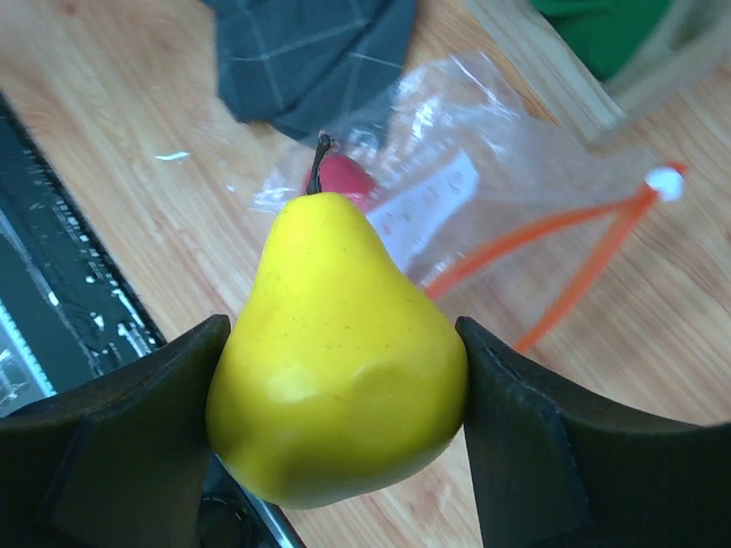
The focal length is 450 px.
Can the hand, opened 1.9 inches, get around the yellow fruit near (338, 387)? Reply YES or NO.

NO

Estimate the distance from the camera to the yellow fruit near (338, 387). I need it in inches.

4 inches

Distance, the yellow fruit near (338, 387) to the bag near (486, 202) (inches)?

12 inches

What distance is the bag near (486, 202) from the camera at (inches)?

14 inches

